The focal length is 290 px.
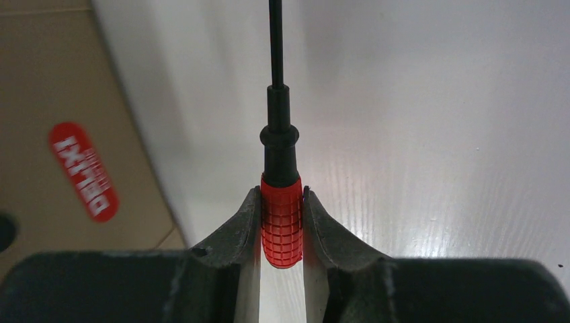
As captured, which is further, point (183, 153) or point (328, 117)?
point (183, 153)

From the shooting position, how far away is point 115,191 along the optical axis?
0.226 m

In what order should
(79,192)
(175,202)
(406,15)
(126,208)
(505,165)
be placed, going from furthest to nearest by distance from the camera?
(175,202) > (126,208) > (79,192) > (505,165) > (406,15)

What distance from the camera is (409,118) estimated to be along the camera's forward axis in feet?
0.584

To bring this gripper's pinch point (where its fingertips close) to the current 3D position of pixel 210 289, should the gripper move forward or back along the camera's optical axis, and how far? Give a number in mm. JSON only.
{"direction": "back", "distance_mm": 108}

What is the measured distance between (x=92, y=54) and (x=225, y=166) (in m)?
0.126

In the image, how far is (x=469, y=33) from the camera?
5.79 inches

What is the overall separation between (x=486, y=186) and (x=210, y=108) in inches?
7.81

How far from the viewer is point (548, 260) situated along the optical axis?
0.636ft

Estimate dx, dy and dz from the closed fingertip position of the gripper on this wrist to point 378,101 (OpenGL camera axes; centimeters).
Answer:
(5.8, 5.4, -2.9)

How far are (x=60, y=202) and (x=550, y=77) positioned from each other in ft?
0.955

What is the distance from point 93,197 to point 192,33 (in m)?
0.136

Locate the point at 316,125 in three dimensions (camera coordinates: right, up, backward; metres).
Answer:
(0.020, 0.025, -0.200)

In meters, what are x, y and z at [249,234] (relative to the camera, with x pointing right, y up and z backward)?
(-0.012, -0.022, -0.089)

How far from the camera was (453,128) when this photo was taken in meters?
0.172

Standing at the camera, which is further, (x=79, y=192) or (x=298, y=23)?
(x=79, y=192)

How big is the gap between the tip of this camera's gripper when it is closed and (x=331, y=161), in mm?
72

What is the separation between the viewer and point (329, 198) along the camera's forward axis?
227mm

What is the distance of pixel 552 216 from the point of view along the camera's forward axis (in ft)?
0.587

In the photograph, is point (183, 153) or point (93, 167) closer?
point (93, 167)

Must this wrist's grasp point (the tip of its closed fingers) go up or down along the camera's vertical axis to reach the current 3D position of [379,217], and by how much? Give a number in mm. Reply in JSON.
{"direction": "down", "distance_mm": 26}

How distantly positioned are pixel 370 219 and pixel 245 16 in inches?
6.65

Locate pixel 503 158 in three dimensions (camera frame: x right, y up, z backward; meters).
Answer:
(0.129, 0.002, -0.171)

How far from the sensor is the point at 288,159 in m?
0.123

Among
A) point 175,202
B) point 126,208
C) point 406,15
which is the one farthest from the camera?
point 175,202

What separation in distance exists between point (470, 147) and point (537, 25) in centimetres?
6.8

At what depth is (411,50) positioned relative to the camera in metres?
0.159
